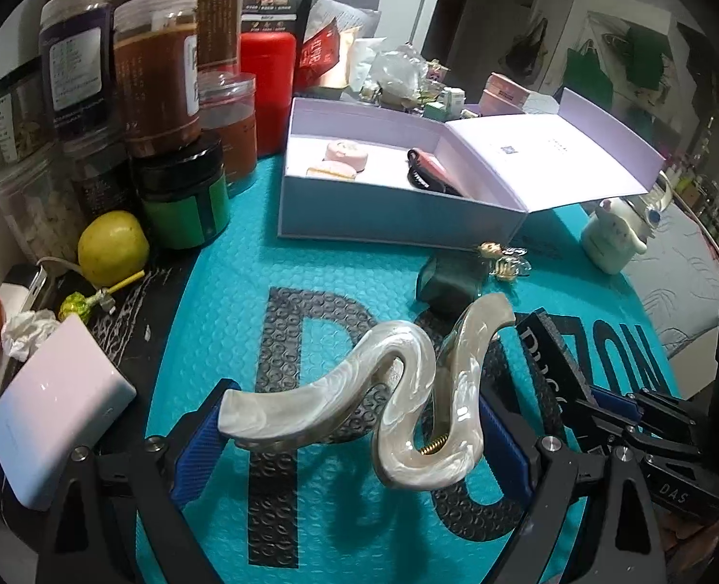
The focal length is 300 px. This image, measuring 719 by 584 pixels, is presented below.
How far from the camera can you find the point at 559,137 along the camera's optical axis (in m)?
0.31

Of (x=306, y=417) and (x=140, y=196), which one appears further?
(x=140, y=196)

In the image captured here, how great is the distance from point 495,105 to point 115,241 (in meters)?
0.61

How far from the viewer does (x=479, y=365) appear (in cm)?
10.2

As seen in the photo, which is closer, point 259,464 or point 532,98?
point 259,464

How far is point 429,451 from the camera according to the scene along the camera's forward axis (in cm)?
8.5

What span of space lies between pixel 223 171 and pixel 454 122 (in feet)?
1.13

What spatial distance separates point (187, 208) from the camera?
17.9 cm

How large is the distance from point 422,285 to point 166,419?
0.613ft

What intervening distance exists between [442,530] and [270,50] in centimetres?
41.3

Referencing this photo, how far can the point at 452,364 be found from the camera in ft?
0.34

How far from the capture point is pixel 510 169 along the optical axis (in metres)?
0.28

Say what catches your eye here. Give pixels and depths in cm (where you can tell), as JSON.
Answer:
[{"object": "open lavender box", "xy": [399, 209], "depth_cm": 22.7}, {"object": "lemon", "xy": [113, 247], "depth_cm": 14.4}, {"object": "white charger block", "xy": [57, 405]}, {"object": "green jar", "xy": [183, 200], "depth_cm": 17.3}, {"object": "red canister", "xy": [267, 89], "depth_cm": 25.0}]

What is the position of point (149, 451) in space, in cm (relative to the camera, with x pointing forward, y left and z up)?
(6.0, 6.0, -4.6)

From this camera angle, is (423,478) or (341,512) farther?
(341,512)

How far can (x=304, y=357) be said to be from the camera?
0.564ft

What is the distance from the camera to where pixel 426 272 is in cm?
20.6

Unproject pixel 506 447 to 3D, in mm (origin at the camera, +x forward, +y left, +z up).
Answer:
(73, -45, -47)
